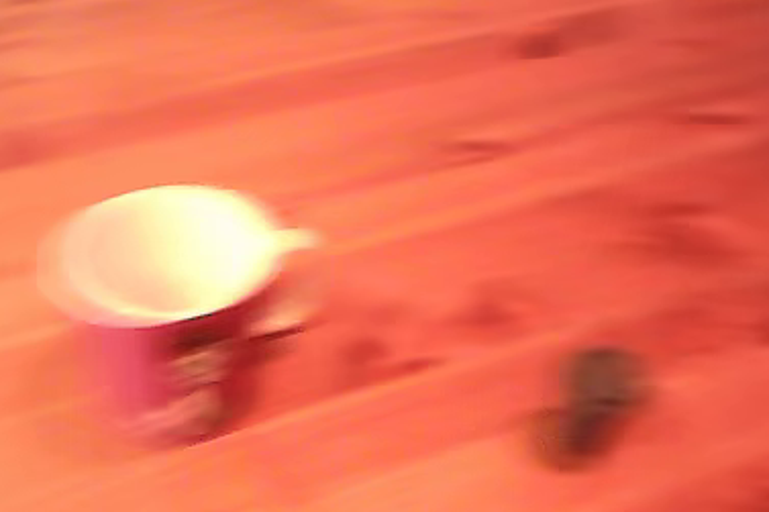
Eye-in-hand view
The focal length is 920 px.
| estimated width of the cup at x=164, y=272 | 10cm |
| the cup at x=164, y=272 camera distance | 41cm |
